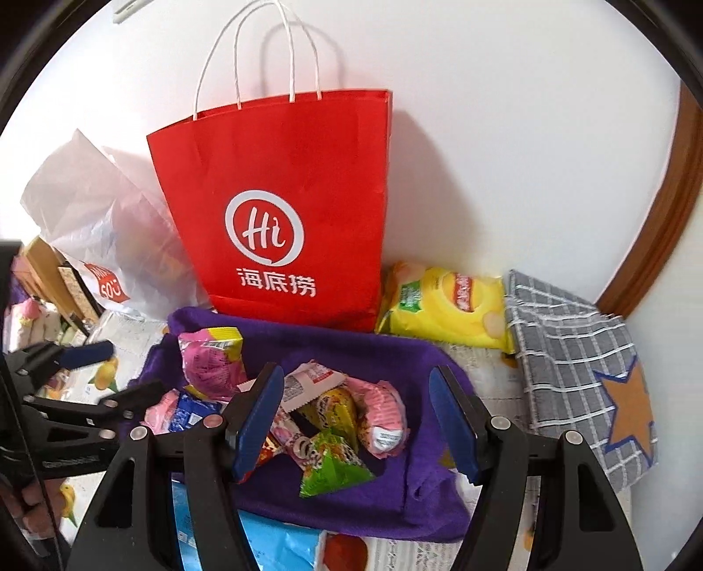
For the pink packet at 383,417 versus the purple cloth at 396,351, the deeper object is the purple cloth.
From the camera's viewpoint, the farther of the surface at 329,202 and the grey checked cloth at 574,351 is the grey checked cloth at 574,351.
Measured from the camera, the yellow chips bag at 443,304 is 12.7 inches away.
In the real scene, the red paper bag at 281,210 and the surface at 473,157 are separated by 8.7 inches, point to point.
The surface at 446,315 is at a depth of 12.5 inches.
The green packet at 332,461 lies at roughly 6.8 inches from the camera.
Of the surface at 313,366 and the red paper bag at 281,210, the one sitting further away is the surface at 313,366.
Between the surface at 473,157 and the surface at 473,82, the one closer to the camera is the surface at 473,82.
